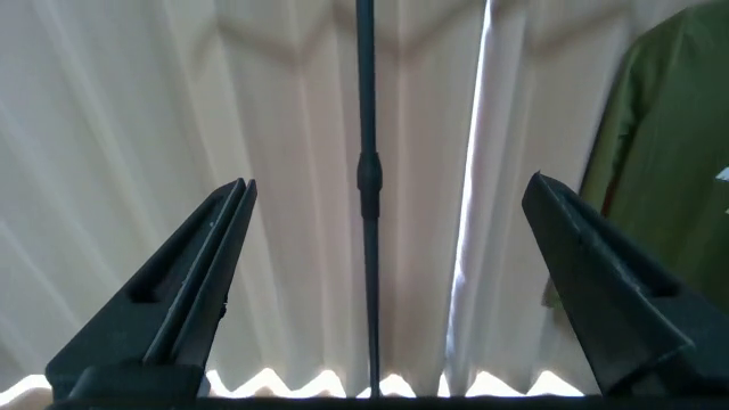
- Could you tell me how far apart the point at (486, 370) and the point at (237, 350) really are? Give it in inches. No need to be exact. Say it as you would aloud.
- twenty-seven inches
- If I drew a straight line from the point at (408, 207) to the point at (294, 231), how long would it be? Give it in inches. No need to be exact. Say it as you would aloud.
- nine inches
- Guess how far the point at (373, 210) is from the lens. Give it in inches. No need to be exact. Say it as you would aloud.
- twenty inches
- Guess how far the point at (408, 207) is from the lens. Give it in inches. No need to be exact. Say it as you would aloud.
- twenty-nine inches
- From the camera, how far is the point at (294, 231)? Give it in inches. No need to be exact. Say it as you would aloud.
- thirty inches
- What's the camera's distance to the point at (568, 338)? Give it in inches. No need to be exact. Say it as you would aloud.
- thirty-six inches
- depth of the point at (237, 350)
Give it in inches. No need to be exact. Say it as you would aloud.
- forty inches
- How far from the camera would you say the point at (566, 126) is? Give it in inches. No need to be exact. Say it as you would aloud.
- twenty-four inches
